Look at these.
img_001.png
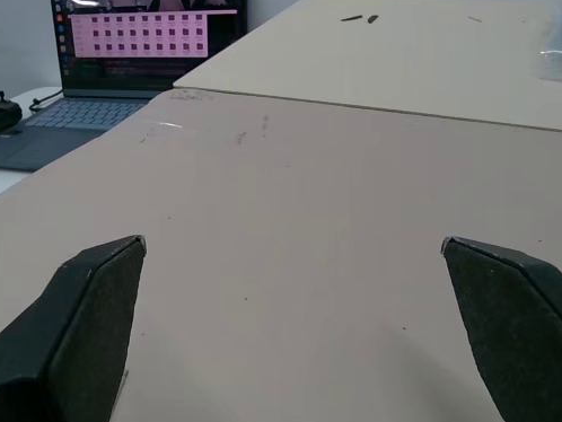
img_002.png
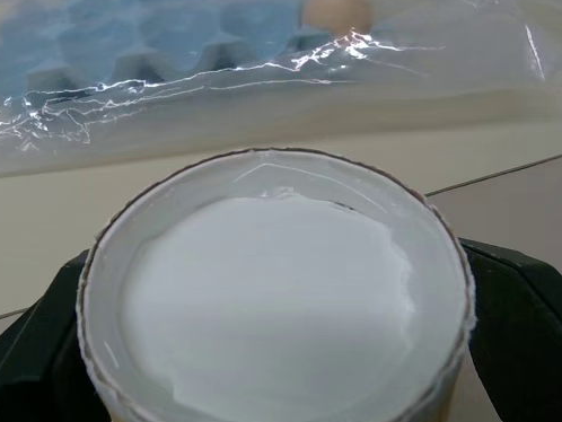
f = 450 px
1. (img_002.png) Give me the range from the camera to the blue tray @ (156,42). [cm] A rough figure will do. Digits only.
23
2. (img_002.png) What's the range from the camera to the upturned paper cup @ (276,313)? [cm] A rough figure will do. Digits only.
6
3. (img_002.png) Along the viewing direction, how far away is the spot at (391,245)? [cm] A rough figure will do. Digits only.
7
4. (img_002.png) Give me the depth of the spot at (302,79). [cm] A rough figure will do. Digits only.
22
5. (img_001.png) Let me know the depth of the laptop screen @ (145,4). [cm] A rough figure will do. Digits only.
69
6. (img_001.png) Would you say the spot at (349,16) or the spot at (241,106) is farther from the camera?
spot at (349,16)
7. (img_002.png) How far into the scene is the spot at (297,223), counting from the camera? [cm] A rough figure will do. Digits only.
7
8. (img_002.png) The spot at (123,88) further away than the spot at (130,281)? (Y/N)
Y.
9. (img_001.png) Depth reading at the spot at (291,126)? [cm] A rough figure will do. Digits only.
29
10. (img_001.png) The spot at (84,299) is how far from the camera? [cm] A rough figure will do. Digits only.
7
